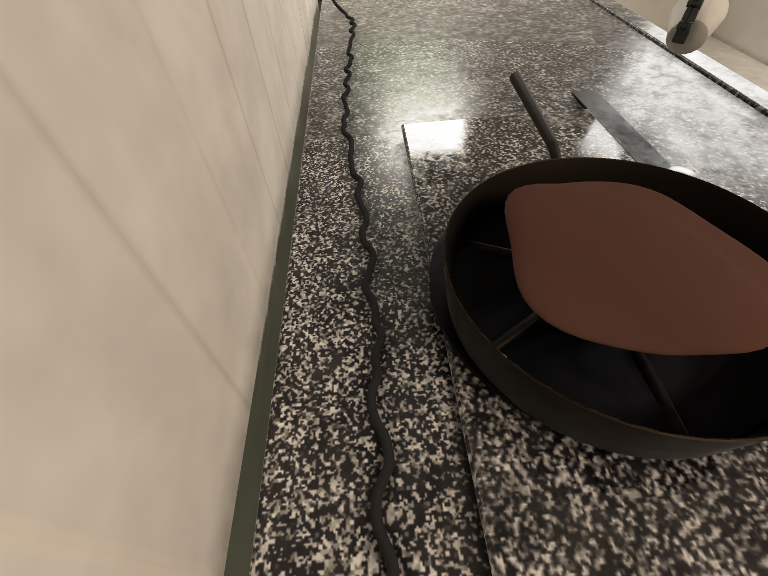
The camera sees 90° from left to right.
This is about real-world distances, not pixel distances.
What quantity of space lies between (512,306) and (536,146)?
17.81 inches

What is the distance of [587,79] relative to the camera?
1043 mm

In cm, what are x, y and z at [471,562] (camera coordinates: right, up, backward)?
(8.3, -26.1, -36.8)

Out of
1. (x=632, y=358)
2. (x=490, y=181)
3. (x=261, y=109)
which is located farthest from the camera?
(x=261, y=109)

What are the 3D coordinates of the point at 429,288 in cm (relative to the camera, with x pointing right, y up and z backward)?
(6.6, -0.1, -56.2)

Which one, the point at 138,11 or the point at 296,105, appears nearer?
the point at 138,11

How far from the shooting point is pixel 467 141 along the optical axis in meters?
0.831

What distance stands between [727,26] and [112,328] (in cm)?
508.0

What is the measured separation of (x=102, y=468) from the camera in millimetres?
240

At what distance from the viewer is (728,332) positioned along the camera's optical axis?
0.357 metres

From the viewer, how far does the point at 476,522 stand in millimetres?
389

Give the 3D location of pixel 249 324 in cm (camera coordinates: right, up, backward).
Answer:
(-18.2, -4.9, -52.4)

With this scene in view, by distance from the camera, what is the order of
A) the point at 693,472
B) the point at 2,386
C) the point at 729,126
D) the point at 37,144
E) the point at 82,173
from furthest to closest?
1. the point at 729,126
2. the point at 693,472
3. the point at 82,173
4. the point at 37,144
5. the point at 2,386

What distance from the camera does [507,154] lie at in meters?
0.791

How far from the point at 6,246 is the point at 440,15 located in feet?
5.509

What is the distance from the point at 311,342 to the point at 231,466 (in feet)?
0.584

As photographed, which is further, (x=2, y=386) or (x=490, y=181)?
(x=490, y=181)

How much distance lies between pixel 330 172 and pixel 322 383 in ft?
1.584

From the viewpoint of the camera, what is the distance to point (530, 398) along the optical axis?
400mm

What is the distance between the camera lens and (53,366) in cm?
21.1

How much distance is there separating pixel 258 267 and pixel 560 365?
435 mm

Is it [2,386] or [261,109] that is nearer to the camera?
[2,386]

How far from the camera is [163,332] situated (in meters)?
0.318
